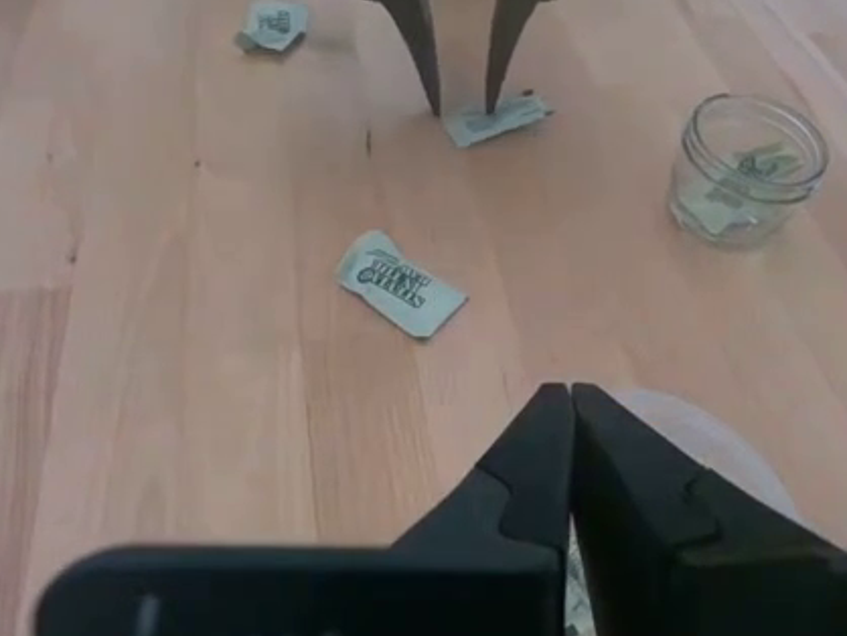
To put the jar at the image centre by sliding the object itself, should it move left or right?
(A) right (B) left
(B) left
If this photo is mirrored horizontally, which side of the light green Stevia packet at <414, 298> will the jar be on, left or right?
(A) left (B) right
(A) left
